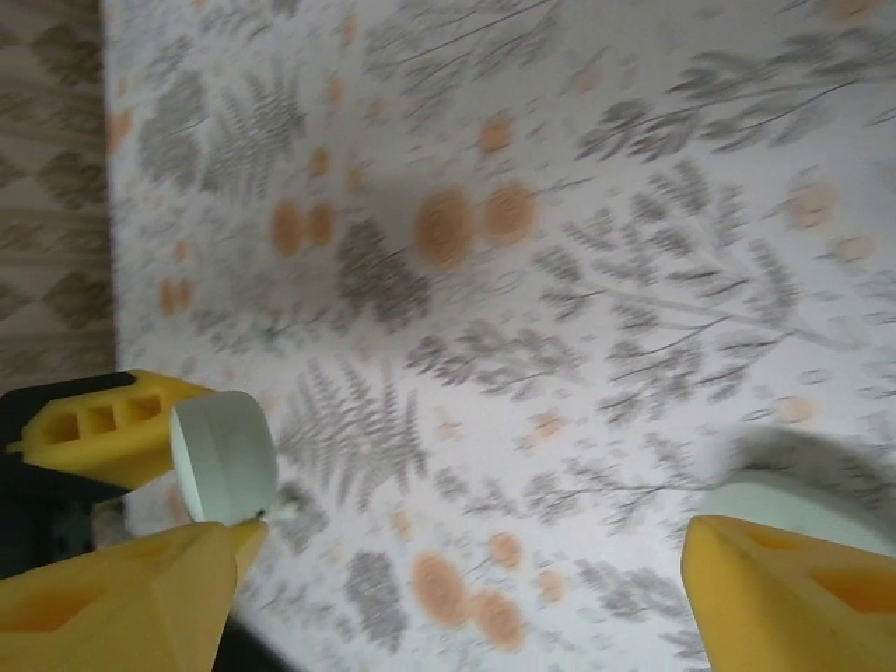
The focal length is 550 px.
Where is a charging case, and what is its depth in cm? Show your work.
Location: (224, 455)
Edges: (208, 395), (241, 521)
Size in the image = √((241 - 208)² + (521 - 395)²) = 130 px
True size ≈ 4.0 cm
Depth = focal length · true size / size in the image = 550 · 4.0 / 130 = 16.9 cm
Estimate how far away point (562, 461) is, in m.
0.24
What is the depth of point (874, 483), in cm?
16.8
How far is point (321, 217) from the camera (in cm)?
35.0
